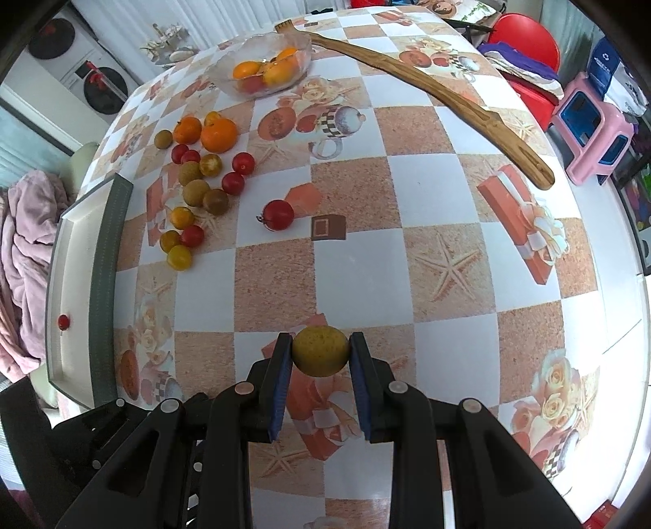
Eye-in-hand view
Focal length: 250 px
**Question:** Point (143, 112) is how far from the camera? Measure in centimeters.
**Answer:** 31.9 cm

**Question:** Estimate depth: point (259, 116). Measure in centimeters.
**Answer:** 22.6 cm

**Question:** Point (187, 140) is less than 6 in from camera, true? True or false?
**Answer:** False

